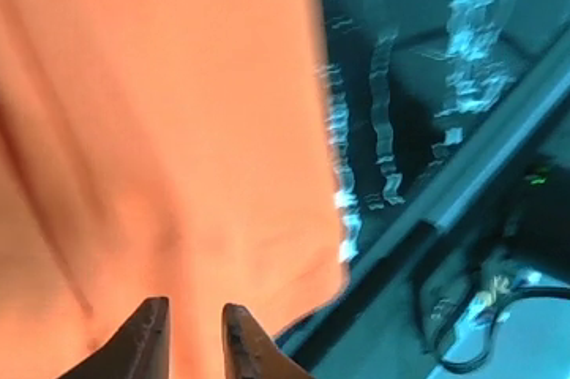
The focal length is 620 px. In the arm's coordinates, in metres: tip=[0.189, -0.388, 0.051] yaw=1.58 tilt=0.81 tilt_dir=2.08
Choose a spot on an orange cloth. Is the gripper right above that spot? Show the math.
Orange cloth: at (8, 95)
Where the gripper would land: (121, 266)
Offset right in the image ≈ -0.023 m
Offset up in the image ≈ 0.051 m
Image right, in the arm's axes = (cos(yaw), sin(yaw)) = (cos(1.58), sin(1.58)) = (-0.009, 1.000)
Image up, in the arm's axes = (-sin(yaw), cos(yaw)) = (-1.000, -0.009)
Move = offset right * image right + offset up * image up = -0.023 * (-0.009, 1.000) + 0.051 * (-1.000, -0.009) = (-0.051, -0.023) m
Goal = tip + move = (0.189, -0.388) + (-0.051, -0.023) = (0.138, -0.411) m
Distance to move = sqrt((-0.051)^2 + (-0.023)^2) = 0.056 m
Lined up (within 0.02 m)? 0.056 >= 0.02, so no
